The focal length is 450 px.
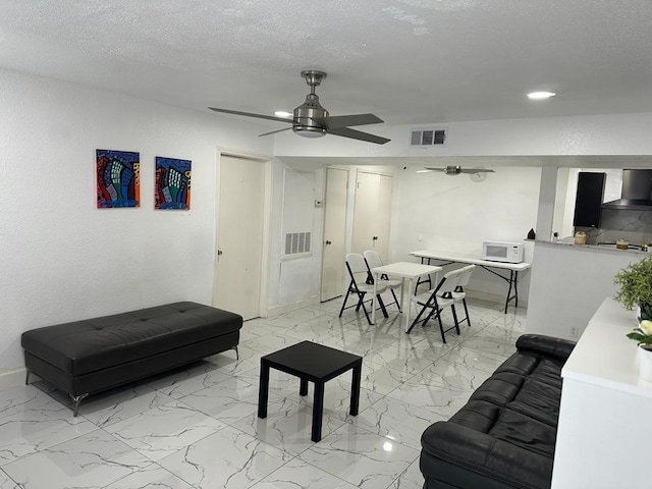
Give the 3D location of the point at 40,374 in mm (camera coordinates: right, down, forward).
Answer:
(-2072, 942, 3271)

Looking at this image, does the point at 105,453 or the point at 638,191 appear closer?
the point at 105,453

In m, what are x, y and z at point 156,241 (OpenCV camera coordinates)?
(-1.60, -0.02, 4.27)

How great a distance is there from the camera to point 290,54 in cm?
247

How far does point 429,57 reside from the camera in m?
2.39

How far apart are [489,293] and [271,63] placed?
5.78m

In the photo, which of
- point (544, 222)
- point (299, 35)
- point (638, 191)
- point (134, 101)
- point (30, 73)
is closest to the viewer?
point (299, 35)

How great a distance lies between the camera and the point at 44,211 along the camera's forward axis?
3.45 meters

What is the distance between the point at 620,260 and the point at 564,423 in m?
3.49

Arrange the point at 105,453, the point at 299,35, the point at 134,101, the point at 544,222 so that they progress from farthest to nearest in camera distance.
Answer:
the point at 544,222 → the point at 134,101 → the point at 105,453 → the point at 299,35

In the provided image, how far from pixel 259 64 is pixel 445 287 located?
3469 millimetres

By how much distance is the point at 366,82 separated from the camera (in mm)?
2963

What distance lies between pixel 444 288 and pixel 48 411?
3.96 metres

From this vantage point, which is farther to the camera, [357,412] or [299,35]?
[357,412]

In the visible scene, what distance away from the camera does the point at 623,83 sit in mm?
2658

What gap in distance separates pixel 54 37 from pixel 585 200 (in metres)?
6.53

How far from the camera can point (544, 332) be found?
15.6ft

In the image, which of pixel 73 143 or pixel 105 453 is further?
pixel 73 143

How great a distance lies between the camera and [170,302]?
447cm

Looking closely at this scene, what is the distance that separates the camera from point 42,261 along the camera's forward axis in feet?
11.4

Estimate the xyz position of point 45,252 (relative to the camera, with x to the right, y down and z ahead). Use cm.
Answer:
(-217, 6, 348)

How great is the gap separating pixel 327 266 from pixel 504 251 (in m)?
2.61

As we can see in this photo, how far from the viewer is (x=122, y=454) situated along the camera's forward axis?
265cm
